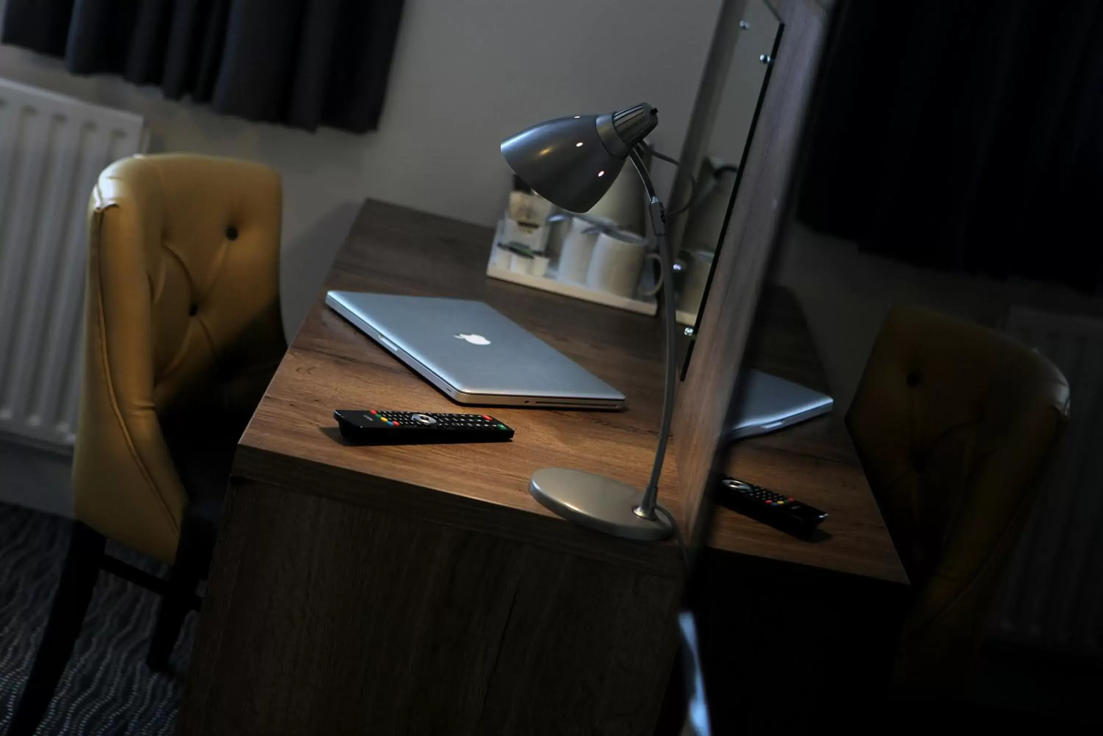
The silver laptop at [473, 351] to the white mug at [577, 251], how far in centimetres? No need to be exact. Spell it out.
forty-nine centimetres
Need depth of the white mug at [577, 251] from the camera. Report lengths in centimetres. No need to be exact. Spell it out.
two hundred twenty-eight centimetres
Need to know the nearer one: the black remote control at [419, 427] or the silver laptop at [473, 351].
the black remote control
If I'm looking through this camera, how far away is the desk lamp at [578, 187] in centimetres? No need to be exact. Spell it out.
one hundred forty-eight centimetres
What's the depth of the spot at pixel [1098, 145] in this frame in centimetres? No need to be exact. Spell it out.
eighty-seven centimetres
So how far away from us is the spot at pixel [519, 89] in this picture in centimetres? No need to be exact. Spell it out.
two hundred fifty-seven centimetres
